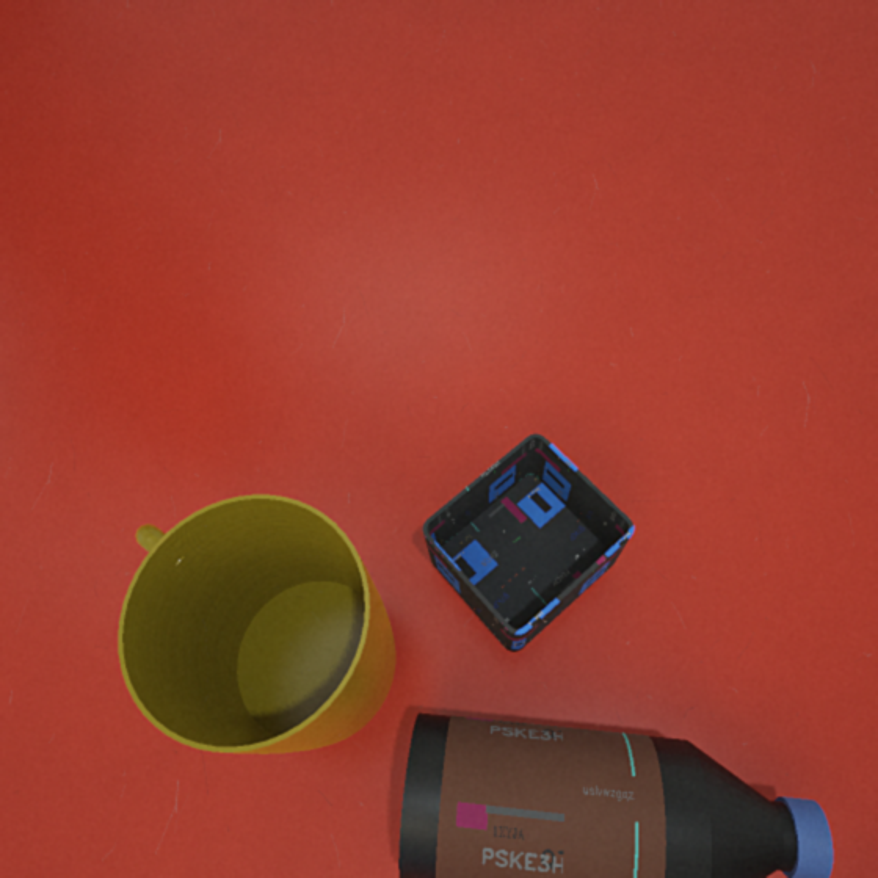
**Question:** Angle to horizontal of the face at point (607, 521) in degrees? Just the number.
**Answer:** 90

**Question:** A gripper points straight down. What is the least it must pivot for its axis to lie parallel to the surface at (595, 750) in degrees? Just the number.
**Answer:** 42

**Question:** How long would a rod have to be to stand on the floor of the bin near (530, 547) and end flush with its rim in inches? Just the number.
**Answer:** 2.0

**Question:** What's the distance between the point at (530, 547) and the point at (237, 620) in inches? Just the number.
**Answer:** 6.3

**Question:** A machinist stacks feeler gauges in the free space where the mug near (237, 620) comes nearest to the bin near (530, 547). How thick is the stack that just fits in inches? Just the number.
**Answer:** 1.3

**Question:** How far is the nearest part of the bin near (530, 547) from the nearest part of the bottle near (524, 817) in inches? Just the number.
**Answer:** 1.4

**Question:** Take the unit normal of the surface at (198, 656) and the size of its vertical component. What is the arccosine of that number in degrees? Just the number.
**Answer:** 87

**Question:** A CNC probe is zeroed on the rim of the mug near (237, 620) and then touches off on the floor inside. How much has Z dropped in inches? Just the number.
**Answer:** 4.6

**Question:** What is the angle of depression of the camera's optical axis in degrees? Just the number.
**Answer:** 64

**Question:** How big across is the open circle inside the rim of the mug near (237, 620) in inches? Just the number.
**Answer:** 3.6

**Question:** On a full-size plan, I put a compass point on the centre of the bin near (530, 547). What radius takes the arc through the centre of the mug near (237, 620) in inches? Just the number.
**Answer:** 4.9

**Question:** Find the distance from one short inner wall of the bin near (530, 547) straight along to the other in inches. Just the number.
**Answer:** 3.0

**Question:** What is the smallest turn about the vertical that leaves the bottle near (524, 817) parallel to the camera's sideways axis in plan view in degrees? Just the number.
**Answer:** 6

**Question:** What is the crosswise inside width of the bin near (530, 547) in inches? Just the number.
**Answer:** 2.6

